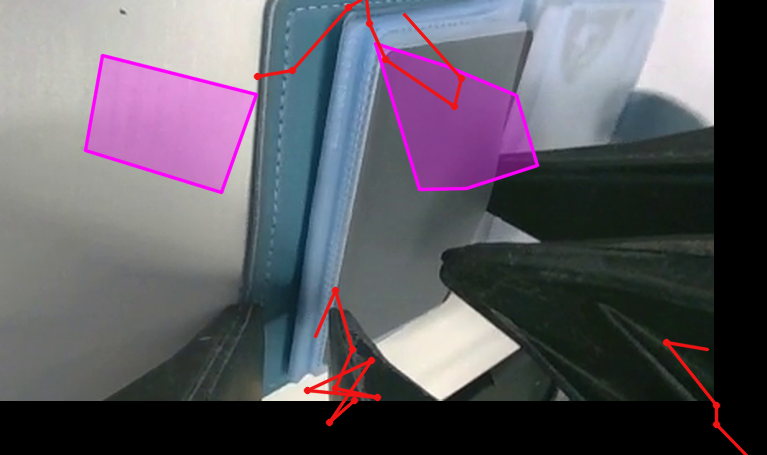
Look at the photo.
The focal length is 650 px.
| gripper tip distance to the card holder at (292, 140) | 4.2 cm. |
